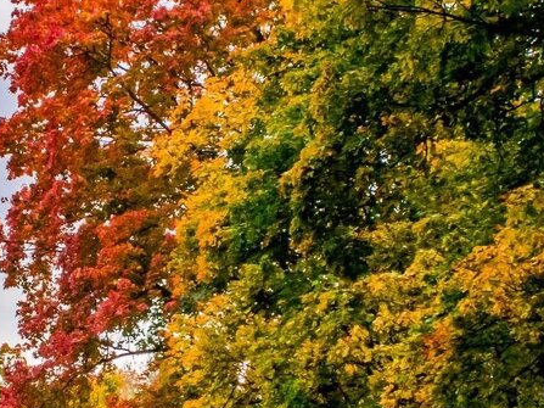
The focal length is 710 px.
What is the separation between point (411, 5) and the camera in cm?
557

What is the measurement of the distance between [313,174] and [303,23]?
1.23 m

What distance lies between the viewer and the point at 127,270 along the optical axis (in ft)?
29.7

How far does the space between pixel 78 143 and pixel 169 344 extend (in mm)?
3066

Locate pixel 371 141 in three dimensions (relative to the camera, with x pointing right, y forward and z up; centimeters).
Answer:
(77, 602, 48)

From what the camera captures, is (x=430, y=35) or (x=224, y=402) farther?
(x=224, y=402)

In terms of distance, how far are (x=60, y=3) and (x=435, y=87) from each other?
5914 mm

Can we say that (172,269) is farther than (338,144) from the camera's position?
Yes

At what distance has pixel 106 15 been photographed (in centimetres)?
916

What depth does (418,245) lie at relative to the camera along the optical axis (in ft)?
22.9

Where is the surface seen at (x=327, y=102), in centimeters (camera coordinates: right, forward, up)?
(41, 590, 78)

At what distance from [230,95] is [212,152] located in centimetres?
144

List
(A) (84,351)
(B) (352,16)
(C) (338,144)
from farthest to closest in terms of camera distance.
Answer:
(A) (84,351), (C) (338,144), (B) (352,16)

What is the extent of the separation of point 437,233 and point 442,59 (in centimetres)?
202

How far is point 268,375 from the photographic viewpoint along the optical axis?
708 centimetres

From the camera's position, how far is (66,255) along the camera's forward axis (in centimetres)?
945

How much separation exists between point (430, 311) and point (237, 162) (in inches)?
138

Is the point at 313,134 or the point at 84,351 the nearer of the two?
the point at 313,134

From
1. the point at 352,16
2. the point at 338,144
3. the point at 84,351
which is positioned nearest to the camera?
the point at 352,16

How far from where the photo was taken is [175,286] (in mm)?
8488

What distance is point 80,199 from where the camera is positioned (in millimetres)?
9413

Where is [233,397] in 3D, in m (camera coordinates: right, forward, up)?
(-0.44, 7.78, -2.15)

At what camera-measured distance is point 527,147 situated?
5.95 meters
